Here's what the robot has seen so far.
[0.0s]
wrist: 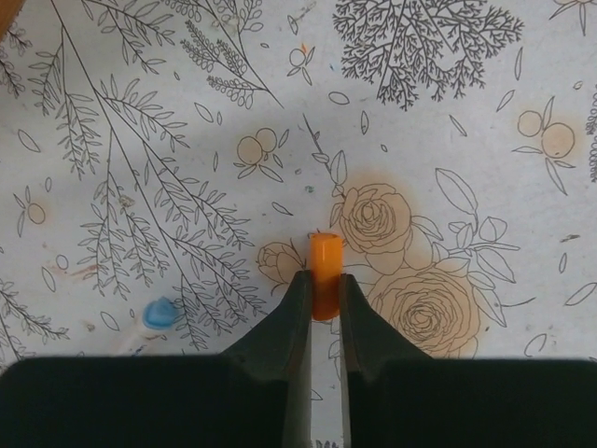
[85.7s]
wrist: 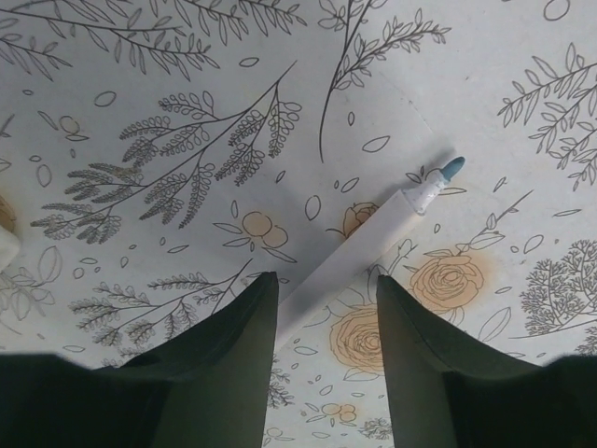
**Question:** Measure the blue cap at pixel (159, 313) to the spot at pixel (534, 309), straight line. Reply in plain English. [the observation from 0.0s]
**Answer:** It's about 14.3 centimetres.

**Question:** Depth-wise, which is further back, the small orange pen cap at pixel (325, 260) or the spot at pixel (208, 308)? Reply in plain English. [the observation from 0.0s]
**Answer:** The spot at pixel (208, 308) is more distant.

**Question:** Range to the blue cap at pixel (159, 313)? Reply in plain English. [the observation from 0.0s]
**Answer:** It's 16.4 centimetres away.

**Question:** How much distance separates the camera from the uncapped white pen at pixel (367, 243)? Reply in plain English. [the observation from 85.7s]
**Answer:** The camera is 13.7 centimetres from the uncapped white pen at pixel (367, 243).

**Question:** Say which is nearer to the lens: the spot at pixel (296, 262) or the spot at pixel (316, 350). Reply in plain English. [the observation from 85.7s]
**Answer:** That's the spot at pixel (296, 262).

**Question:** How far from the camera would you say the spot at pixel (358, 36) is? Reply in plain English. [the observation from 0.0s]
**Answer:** 13.4 centimetres.

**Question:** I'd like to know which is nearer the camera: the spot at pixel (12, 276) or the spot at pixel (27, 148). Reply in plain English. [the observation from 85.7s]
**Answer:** Should be the spot at pixel (27, 148).

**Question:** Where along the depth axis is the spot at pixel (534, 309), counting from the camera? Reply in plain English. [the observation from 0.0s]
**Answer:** Close to 13.8 centimetres.

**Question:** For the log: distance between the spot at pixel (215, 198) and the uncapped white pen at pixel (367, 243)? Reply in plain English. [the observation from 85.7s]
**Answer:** Estimated: 5.4 centimetres.

